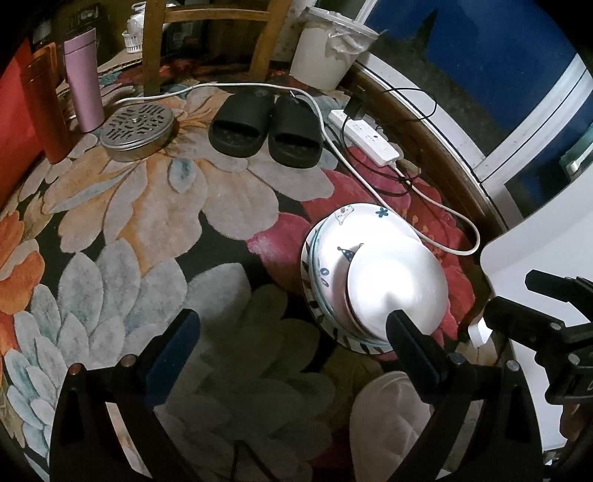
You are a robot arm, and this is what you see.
between the spot at (130, 97) and the spot at (135, 264) which is further from camera
Answer:
the spot at (130, 97)
Which one is deeper in the image, the spot at (194, 409) or the spot at (283, 153)?
Answer:
the spot at (283, 153)
In this image, is the spot at (331, 222) over 5.4 in away from the camera?
Answer:
yes
Does the spot at (204, 204) sit beyond the 7 in mark from the camera?
Answer:
yes
how far away is the spot at (209, 194) from the camera in this shot
Answer:
11.7 in
